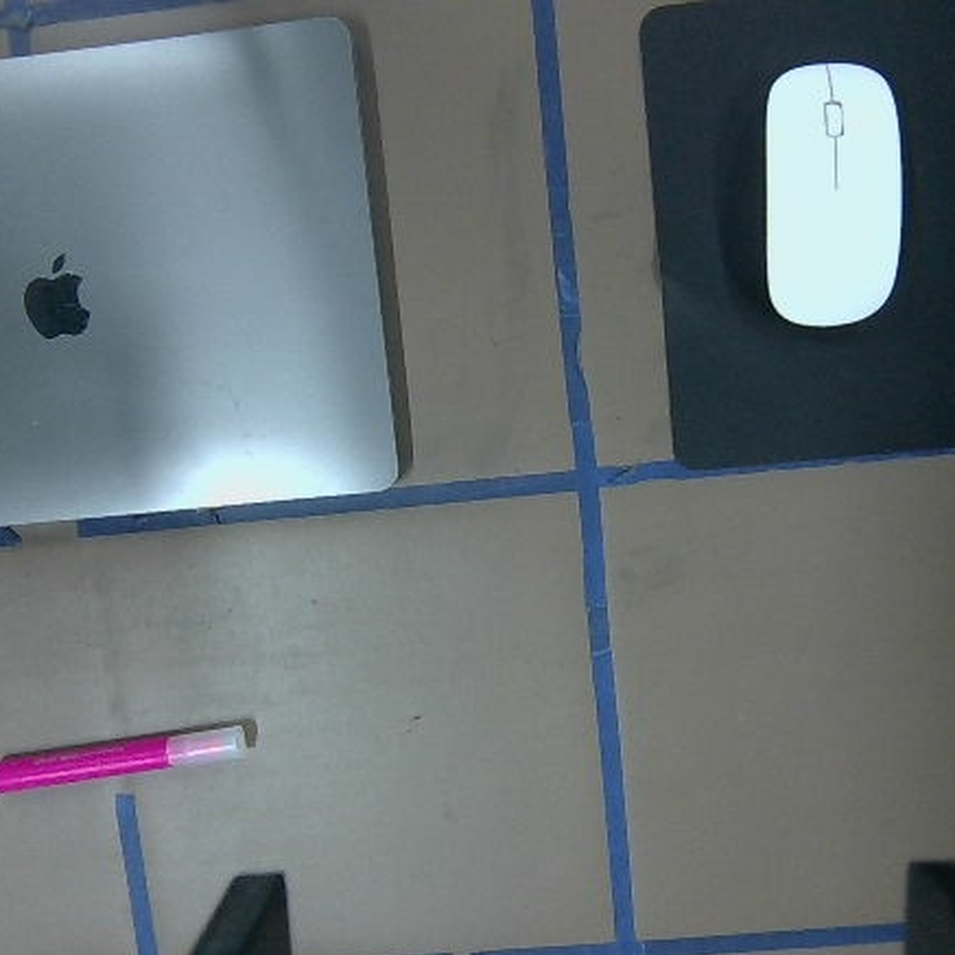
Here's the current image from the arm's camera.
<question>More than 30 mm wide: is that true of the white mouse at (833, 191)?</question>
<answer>Yes</answer>
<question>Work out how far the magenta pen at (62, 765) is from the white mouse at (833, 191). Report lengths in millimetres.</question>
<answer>Approx. 457 mm</answer>
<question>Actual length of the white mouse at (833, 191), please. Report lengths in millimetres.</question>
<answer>Approx. 111 mm</answer>
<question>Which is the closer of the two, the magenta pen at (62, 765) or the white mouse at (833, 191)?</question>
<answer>The white mouse</answer>
